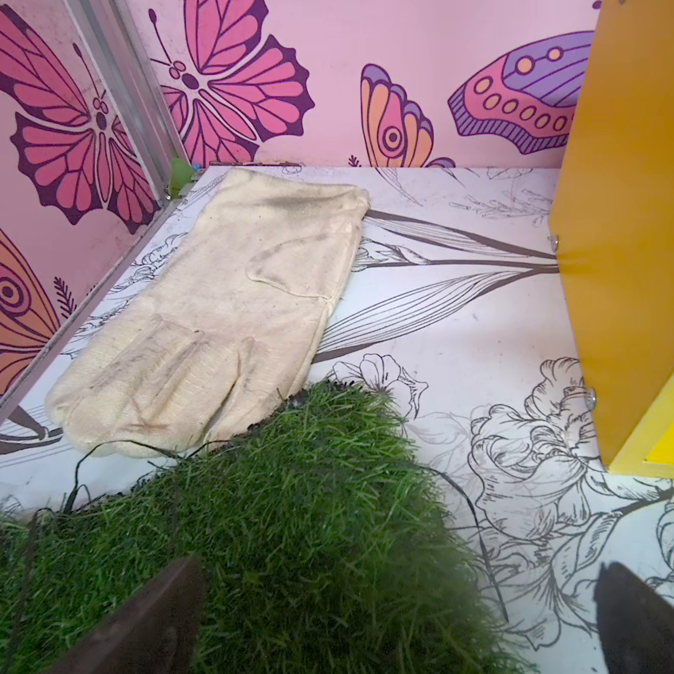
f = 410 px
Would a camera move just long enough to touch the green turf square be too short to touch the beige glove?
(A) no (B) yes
B
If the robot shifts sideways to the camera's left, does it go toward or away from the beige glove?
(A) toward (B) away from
A
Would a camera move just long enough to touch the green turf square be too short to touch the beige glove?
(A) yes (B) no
A
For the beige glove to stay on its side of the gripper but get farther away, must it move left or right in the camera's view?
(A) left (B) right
A
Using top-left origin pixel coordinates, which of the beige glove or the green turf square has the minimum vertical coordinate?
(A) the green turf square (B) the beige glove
B
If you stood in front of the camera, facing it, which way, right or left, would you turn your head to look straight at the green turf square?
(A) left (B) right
B
